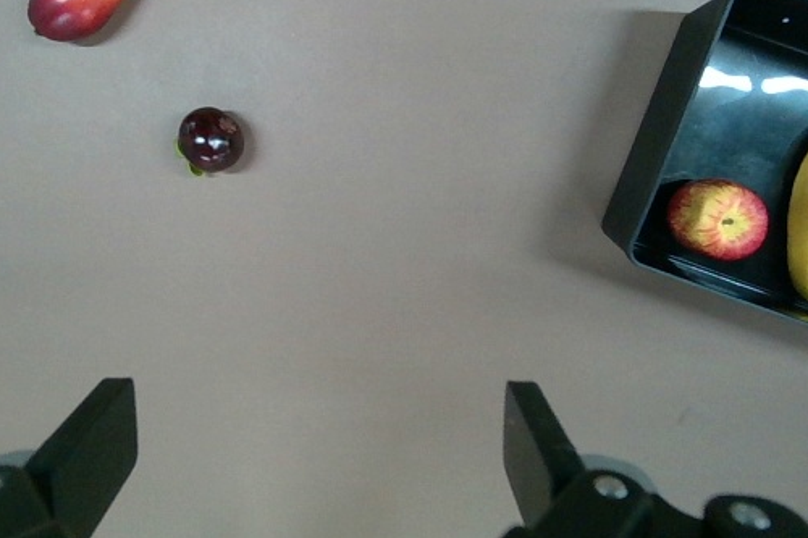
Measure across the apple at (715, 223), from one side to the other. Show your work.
Real span ~ 6.8 cm
Edges: (705, 256), (730, 181)
Span in the image = sqrt((730 - 705)**2 + (256 - 181)**2) = 79 px
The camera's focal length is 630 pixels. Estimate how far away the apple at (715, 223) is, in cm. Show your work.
Depth = focal length * real span / span in the image = 630 * 6.8 / 79 = 54.2 cm
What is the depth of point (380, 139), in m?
0.61
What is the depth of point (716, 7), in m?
0.50
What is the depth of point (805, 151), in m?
0.59
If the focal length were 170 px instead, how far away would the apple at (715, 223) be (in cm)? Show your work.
Depth = focal length * real span / span in the image = 170 * 6.8 / 79 = 14.6 cm
